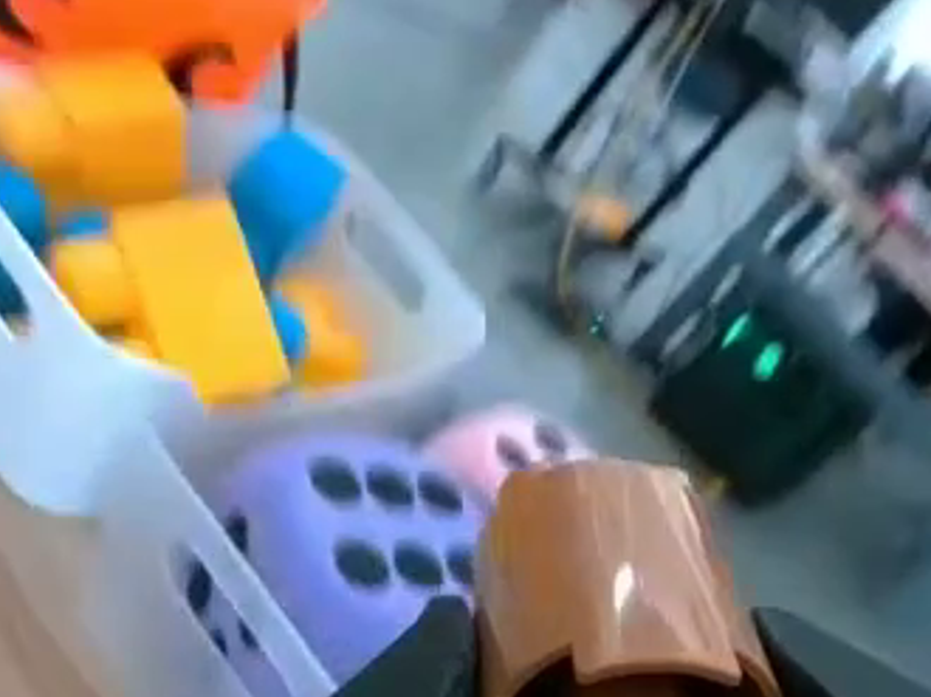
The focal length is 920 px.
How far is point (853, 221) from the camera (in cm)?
280.4
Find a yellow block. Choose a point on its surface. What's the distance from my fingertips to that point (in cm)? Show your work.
Where the fingertips would meet: at (620, 643), depth: about 10.9 cm
Yellow block: at (207, 323), depth: about 28.9 cm
Ahead = object depth - fingertip depth = 28.9 - 10.9 = 18.0 cm
Right of the fingertips: about -11.2 cm
Down from the fingertips: about -7.0 cm
Total distance = sqrt(ahead^2 + right^2 + down^2) = sqrt(18.0^2 + (-11.2)^2 + (-7.0)^2) = 22.3 cm
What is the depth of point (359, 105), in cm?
315.6
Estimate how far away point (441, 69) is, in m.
3.882
